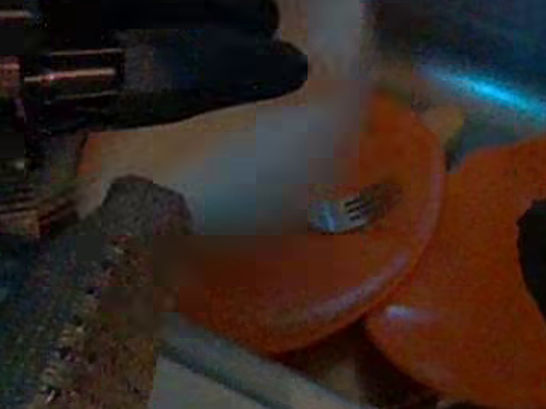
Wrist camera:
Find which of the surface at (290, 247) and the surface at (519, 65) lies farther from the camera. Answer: The surface at (519, 65).
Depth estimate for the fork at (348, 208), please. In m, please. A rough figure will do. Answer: 0.38 m.
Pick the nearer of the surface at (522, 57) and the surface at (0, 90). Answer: The surface at (0, 90).
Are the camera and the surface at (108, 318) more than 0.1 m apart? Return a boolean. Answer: False
